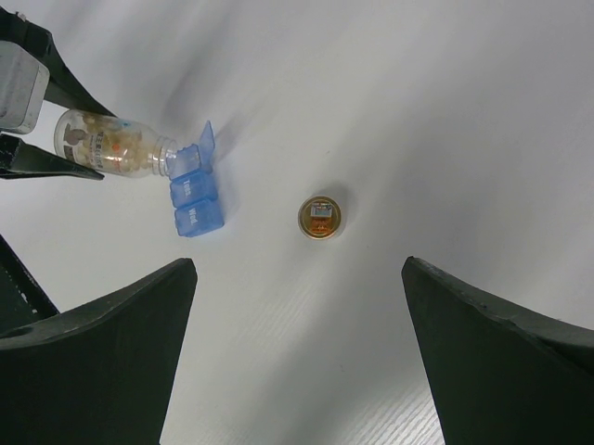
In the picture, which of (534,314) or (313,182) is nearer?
(534,314)

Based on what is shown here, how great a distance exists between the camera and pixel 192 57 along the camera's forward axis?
1.287 feet

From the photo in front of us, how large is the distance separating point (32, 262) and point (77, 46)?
279mm

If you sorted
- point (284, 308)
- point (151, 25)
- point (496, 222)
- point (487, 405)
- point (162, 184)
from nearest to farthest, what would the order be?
point (487, 405) < point (496, 222) < point (284, 308) < point (162, 184) < point (151, 25)

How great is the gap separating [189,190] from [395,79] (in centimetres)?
21.1

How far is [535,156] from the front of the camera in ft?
0.880

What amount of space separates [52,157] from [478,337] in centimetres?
31.4

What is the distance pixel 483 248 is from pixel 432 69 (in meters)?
0.154

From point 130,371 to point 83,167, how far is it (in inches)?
10.86

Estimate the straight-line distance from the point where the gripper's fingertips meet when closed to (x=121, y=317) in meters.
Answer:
0.074

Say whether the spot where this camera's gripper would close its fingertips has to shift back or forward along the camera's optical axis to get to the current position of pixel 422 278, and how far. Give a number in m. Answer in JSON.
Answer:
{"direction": "back", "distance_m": 0.020}

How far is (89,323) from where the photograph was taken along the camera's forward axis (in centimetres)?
8.1

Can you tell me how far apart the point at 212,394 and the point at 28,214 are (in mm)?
331

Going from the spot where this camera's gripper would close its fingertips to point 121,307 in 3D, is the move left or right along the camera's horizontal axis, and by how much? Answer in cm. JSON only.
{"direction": "left", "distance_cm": 4.5}

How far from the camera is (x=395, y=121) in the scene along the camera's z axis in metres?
0.308

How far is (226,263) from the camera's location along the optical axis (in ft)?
1.123

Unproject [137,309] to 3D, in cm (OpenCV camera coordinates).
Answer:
(-4.4, 2.3, 9.8)

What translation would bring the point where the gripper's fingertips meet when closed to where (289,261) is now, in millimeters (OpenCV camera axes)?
(-10, 16, 173)

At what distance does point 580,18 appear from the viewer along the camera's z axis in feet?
0.891

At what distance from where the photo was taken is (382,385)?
281mm

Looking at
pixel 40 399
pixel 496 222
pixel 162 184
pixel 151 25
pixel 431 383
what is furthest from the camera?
pixel 151 25

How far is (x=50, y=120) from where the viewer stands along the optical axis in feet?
1.498

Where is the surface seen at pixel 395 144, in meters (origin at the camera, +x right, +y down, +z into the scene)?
(0.079, -0.068, 0.305)

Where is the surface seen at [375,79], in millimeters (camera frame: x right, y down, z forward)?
(65, -129, 319)

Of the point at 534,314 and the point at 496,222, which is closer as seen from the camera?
the point at 534,314

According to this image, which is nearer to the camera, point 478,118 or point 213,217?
point 478,118

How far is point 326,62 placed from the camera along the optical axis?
0.337m
